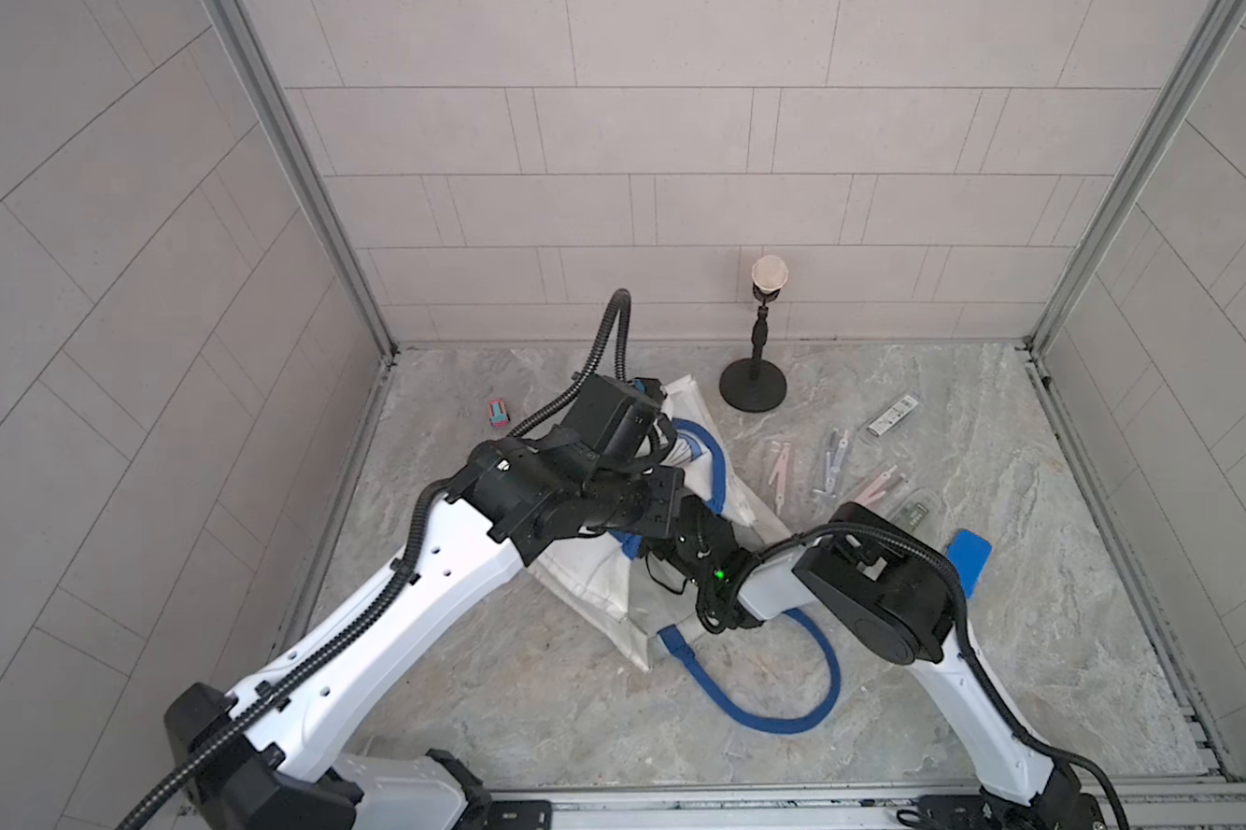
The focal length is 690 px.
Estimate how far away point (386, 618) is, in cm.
42.3
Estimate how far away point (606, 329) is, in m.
0.551
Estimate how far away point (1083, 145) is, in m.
0.979
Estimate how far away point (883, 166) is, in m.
1.008
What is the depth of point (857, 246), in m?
1.117
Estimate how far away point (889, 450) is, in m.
1.084
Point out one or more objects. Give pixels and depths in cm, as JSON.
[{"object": "black stand with pink ball", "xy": [756, 383], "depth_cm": 115.2}]
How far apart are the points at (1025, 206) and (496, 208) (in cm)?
81.1
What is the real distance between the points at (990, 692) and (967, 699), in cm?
2.2
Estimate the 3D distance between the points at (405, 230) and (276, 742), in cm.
86.0
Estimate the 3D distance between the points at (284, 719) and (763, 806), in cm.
56.5
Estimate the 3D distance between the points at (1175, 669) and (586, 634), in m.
0.771
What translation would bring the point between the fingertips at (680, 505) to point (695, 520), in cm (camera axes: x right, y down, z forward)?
1.7, 2.5, 5.3
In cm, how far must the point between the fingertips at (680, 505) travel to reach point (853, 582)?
20.4
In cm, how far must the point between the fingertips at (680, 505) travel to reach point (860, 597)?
21.6
